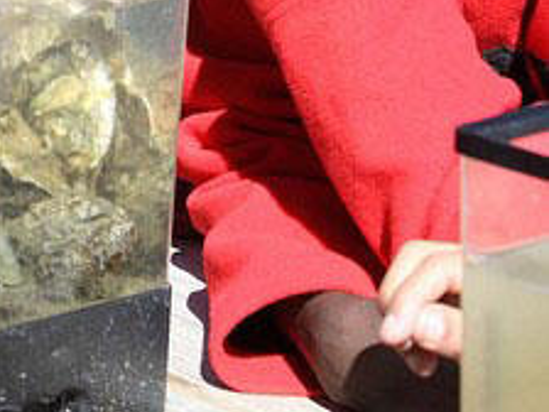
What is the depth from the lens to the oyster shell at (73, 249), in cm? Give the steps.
Edge pixels: (10, 241), (136, 241)
Actual size across the view ≈ 5.5 cm
Size in pixels = 136 - 10 = 126 px
Focal length ≈ 3350 px
Depth = focal length * actual size / size in pixels = 3350 * 5.5 / 126 = 146.2 cm
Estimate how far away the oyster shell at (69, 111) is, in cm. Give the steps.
Edge pixels: (86, 21), (71, 181)
Actual size across the view ≈ 6.9 cm
Size in pixels = sqrt((86 - 71)^2 + (181 - 21)^2) = 161 px
Depth = focal length * actual size / size in pixels = 3350 * 6.9 / 161 = 143.6 cm
